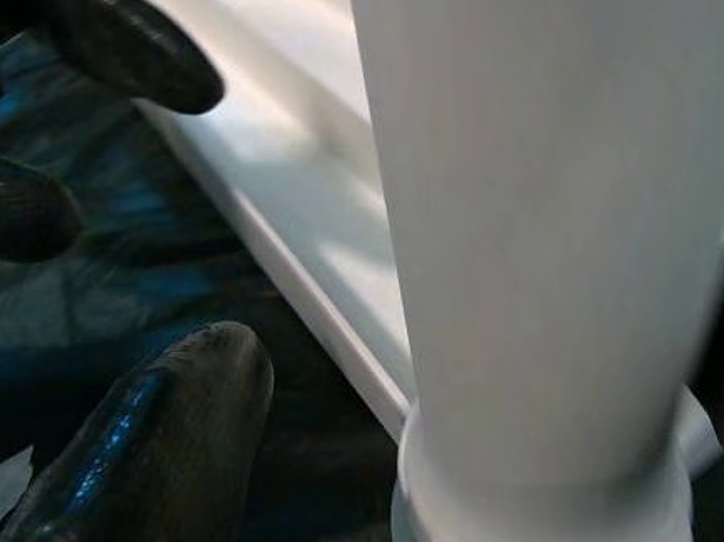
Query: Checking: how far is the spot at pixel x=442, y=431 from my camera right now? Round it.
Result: Looks like 0.09 m.
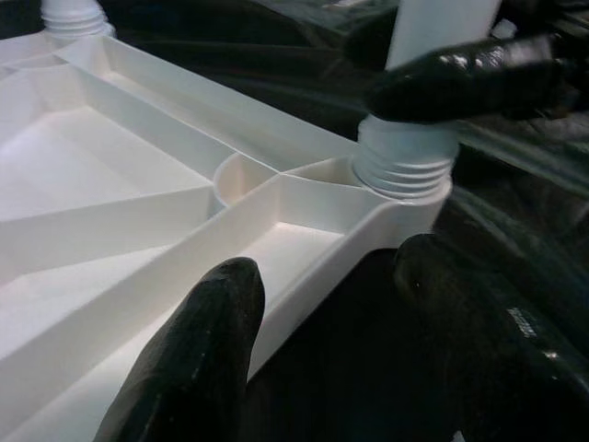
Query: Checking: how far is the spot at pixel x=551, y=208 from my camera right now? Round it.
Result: Looks like 0.28 m.
